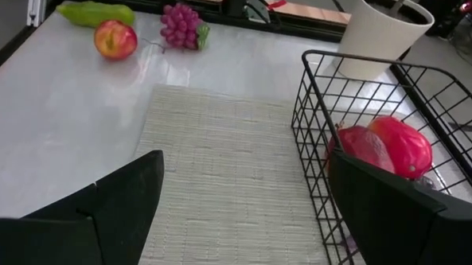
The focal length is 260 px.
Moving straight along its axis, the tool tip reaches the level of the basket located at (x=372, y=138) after 7.6 inches.
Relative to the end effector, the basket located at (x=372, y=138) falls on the right.
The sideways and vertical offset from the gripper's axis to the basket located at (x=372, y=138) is 6.5 inches right and 3.0 inches down.
